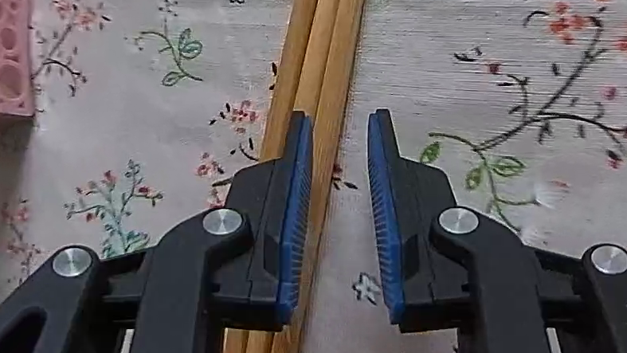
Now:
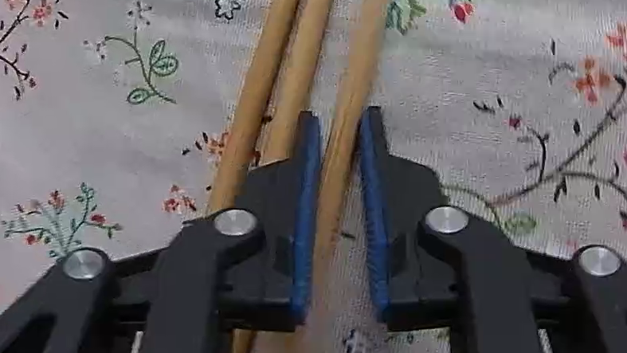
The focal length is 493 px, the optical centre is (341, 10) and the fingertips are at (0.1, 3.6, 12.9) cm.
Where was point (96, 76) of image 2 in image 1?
[136, 66]
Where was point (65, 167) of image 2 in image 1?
[115, 148]
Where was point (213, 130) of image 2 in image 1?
[234, 100]
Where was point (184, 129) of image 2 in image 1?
[210, 102]
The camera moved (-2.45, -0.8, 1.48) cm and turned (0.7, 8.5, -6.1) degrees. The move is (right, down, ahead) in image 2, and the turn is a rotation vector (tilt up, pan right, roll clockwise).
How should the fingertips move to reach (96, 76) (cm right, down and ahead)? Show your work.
Match in image 1: (136, 66)
Lens distortion: too large to triangulate
Depth: about 14.7 cm
Right of the camera: about -8.1 cm
Down from the camera: about 2.2 cm
From the fingertips = (right, down, depth) - fingertips = (-8.1, 2.2, 14.7) - (0.1, 3.6, 12.9) = (-8.2, -1.4, 1.8) cm
Between the fingers? no
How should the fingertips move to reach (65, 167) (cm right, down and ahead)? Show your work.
Match in image 1: (115, 148)
Lens distortion: too large to triangulate
Depth: about 14.0 cm
Right of the camera: about -9.2 cm
Down from the camera: about 5.3 cm
From the fingertips = (right, down, depth) - fingertips = (-9.2, 5.3, 14.0) - (0.1, 3.6, 12.9) = (-9.3, 1.7, 1.1) cm
Between the fingers? no
